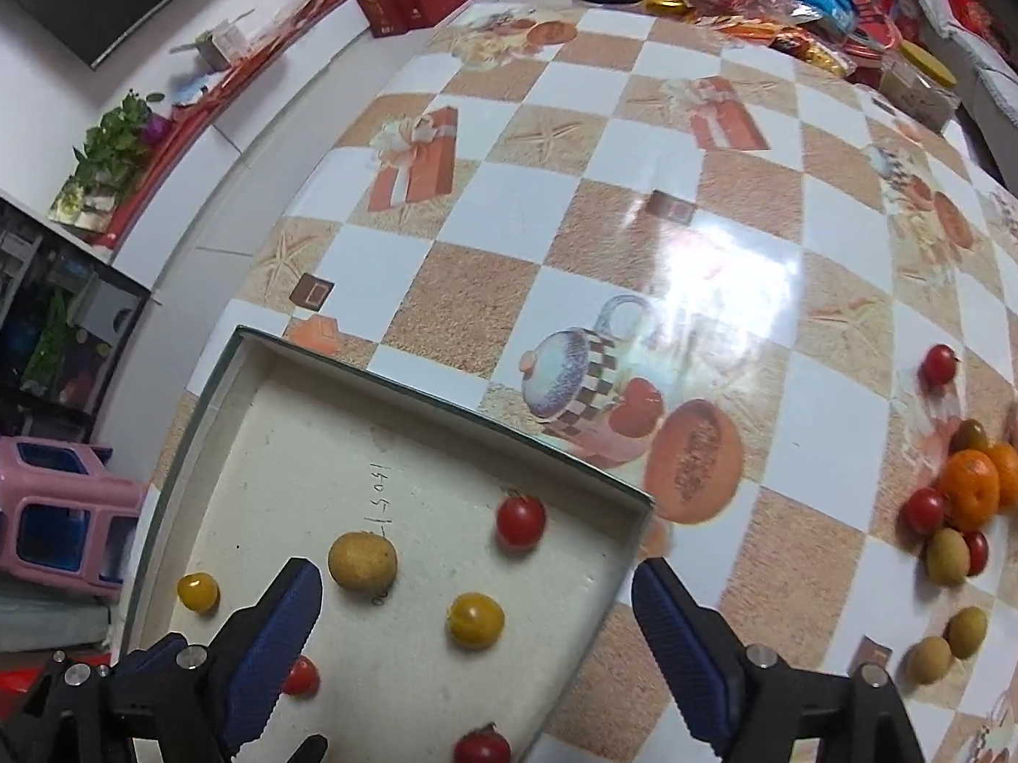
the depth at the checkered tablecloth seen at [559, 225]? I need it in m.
0.207
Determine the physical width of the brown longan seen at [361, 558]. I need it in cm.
2.8
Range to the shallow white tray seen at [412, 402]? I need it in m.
0.179
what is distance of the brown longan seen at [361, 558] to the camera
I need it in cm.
16.4
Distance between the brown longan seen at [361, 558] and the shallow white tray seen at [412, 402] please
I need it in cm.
6.5
